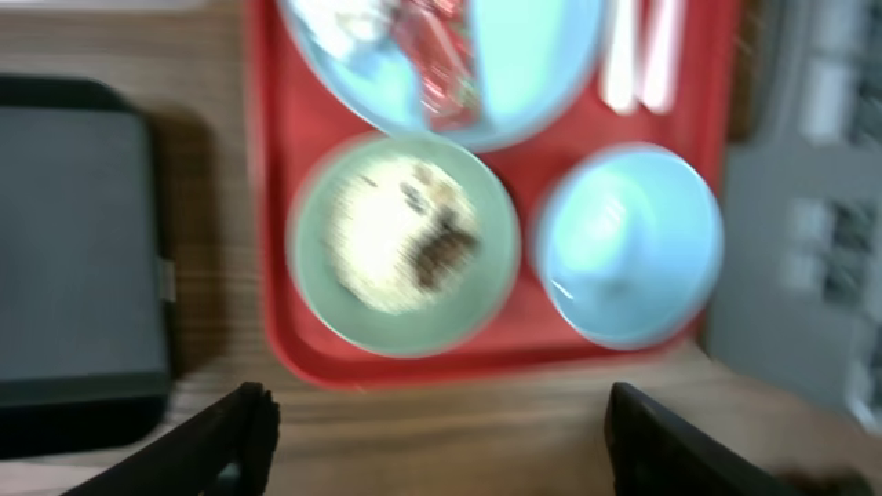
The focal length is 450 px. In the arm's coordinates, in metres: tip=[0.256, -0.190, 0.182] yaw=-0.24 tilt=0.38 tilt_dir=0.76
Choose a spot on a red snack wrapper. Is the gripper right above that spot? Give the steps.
Red snack wrapper: pixel (430, 29)
Going straight down, the gripper lands at: (377, 264)
Error right in the picture: about 0.032 m
Error up in the picture: about 0.135 m
Picture right, in the arm's axes = (cos(yaw), sin(yaw)) = (cos(-0.24), sin(-0.24)) = (0.971, -0.238)
Picture up, in the arm's axes = (-sin(yaw), cos(yaw)) = (0.238, 0.971)
Move = error right * picture right + error up * picture up = 0.032 * (0.971, -0.238) + 0.135 * (0.238, 0.971) = (0.063, 0.123) m
Target = tip + move = (0.256, -0.190) + (0.063, 0.123) = (0.319, -0.067) m
Length of the move = sqrt(0.063^2 + 0.123^2) = 0.138 m
Lined up (within 0.02 m)? 0.138 >= 0.02, so no
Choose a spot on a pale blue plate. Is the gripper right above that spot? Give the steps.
Pale blue plate: pixel (538, 36)
Going straight down, the gripper lands at: (377, 264)
Error right in the picture: about 0.102 m
Error up in the picture: about 0.140 m
Picture right, in the arm's axes = (cos(yaw), sin(yaw)) = (cos(-0.24), sin(-0.24)) = (0.971, -0.238)
Picture up, in the arm's axes = (-sin(yaw), cos(yaw)) = (0.238, 0.971)
Move = error right * picture right + error up * picture up = 0.102 * (0.971, -0.238) + 0.140 * (0.238, 0.971) = (0.132, 0.112) m
Target = tip + move = (0.256, -0.190) + (0.132, 0.112) = (0.388, -0.078) m
Length of the move = sqrt(0.132^2 + 0.112^2) = 0.173 m
Lined up (within 0.02 m)? 0.173 >= 0.02, so no
